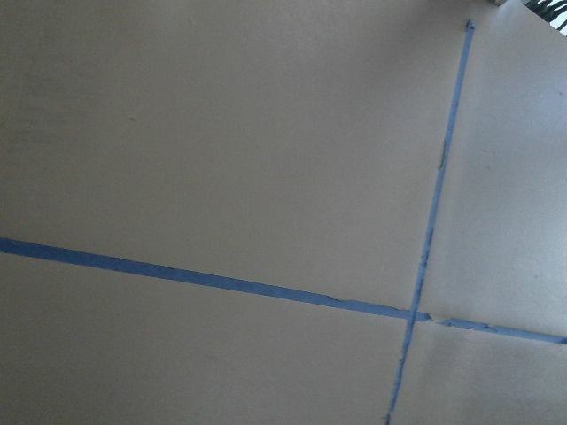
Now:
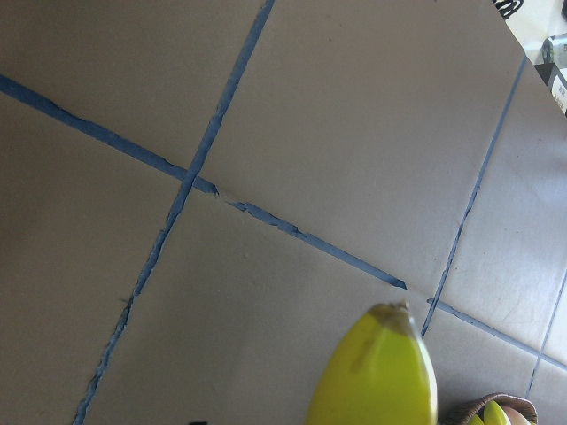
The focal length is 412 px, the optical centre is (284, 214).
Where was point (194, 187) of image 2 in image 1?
[416, 320]
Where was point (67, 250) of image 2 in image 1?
[351, 394]
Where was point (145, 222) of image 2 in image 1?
[391, 358]
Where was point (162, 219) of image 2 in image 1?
[400, 351]
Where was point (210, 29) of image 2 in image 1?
[408, 202]
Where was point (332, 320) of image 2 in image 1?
[524, 389]
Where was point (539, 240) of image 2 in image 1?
out of view
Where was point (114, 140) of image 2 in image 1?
[365, 307]
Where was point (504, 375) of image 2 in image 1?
out of view
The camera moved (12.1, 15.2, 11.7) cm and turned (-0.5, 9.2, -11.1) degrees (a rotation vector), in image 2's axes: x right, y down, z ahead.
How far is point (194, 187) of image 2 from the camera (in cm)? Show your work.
Same point in image 1: (416, 320)
Lens distortion: small
Without the rotation = (416, 320) rotated by (0.5, -9.2, 11.1) degrees = (325, 329)
Shift in y = 329 - 187 = 142 px
Pixels from centre = 329 - 214 = 115 px
Depth = (focal length × move down - pixels from centre × move ahead) / shift = (412 × 15.2 - 115 × 11.7) / 142 = (6262.4 - 1345.5) / 142 = 4916.9 / 142 = 34.6 cm
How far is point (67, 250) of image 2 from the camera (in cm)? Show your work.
Same point in image 1: (351, 394)
Lens distortion: small
Without the rotation = (351, 394) rotated by (0.5, -9.2, 11.1) degrees = (249, 392)
Shift in x = 249 - 67 = 182 px
Pixels from centre = 249 - 284 = -35 px
Depth = (focal length × move right - pixels from centre × move ahead) / shift = (412 × 12.1 - (-35) × 11.7) / 182 = (4985.2 - (-409.5)) / 182 = 5394.7 / 182 = 29.6 cm
